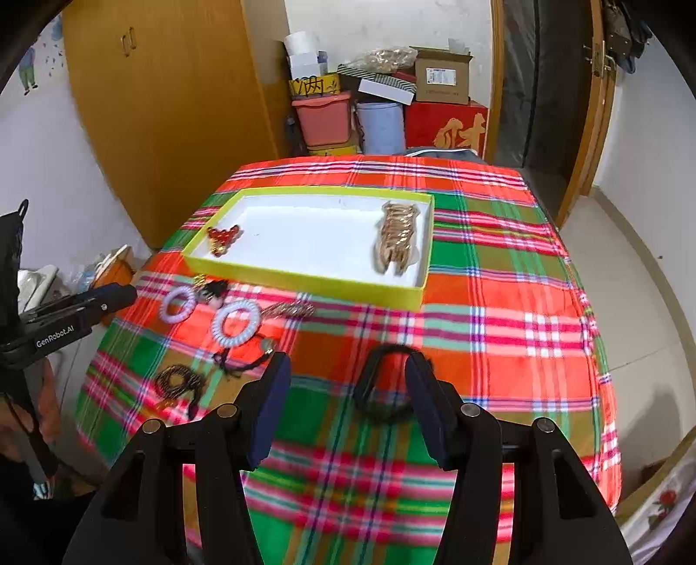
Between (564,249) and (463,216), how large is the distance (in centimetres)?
15.0

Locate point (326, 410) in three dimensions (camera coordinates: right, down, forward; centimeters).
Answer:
(-1.5, 8.9, 18.7)

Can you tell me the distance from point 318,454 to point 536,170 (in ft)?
6.953

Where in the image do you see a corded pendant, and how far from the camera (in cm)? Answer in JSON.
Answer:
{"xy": [266, 348], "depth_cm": 22.2}

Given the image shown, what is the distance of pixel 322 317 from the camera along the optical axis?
241 mm

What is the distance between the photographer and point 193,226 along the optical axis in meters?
0.382

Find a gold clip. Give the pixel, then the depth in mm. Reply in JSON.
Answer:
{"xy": [287, 310], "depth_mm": 251}

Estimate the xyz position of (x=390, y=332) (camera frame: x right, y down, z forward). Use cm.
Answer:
(3.7, 3.4, 22.3)

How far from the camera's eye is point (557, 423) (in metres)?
0.146

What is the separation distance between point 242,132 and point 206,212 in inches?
18.83

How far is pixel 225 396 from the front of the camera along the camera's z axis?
20.0 centimetres

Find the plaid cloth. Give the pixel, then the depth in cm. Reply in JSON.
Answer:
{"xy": [479, 330], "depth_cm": 21.2}

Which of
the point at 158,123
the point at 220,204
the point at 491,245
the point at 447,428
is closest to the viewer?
the point at 447,428

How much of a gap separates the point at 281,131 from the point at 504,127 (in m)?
1.408

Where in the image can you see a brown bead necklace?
(179, 383)

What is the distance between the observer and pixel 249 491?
0.484 ft

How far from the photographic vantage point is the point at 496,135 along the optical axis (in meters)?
1.059

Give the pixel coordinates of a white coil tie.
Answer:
(237, 324)

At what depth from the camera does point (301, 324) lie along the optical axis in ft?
0.784

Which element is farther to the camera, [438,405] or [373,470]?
[373,470]

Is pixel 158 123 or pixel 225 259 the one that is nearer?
pixel 225 259

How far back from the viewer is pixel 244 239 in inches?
12.95

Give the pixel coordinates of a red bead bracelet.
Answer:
(222,237)
